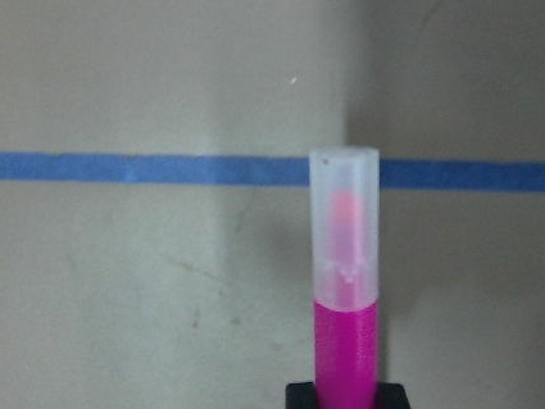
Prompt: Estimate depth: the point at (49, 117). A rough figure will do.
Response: It's 8 inches away.

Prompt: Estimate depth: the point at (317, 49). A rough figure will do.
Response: It's 8 inches away.

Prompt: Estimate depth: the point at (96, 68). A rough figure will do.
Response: It's 8 inches away.

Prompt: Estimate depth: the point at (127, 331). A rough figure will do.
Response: It's 9 inches away.

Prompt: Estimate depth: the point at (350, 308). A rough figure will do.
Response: It's 5 inches away.

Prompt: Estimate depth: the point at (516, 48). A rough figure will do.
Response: It's 7 inches away.

